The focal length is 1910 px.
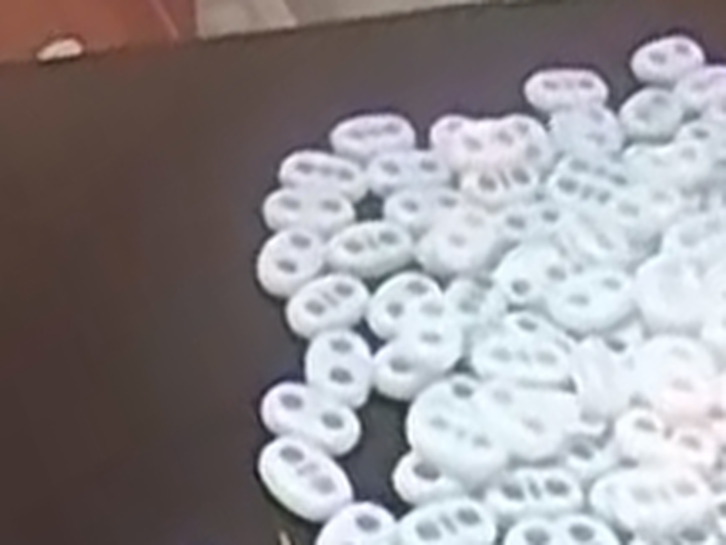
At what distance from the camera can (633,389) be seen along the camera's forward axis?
1.429 feet

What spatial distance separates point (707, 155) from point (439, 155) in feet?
0.239

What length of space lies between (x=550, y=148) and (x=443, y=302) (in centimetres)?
7.9

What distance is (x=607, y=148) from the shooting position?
0.515 m

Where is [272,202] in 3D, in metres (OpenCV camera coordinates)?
(-0.022, -0.017, 0.474)

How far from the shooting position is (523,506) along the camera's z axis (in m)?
0.411

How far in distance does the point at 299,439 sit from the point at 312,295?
0.049 m

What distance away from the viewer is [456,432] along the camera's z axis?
16.55 inches

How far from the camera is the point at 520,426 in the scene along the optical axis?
1.396 ft

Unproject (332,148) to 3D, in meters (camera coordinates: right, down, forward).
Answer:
(-0.008, -0.032, 0.494)

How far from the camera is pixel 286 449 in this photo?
0.412m

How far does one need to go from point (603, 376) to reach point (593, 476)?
2.8cm

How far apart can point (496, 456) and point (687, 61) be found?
0.590 feet

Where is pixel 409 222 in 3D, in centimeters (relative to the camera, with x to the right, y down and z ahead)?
(1.2, -1.2, 48.1)

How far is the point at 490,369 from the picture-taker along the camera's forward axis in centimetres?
43.6

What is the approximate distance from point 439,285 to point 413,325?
0.061 feet

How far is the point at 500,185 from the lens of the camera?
49.6 centimetres

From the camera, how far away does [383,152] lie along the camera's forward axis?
0.498 m
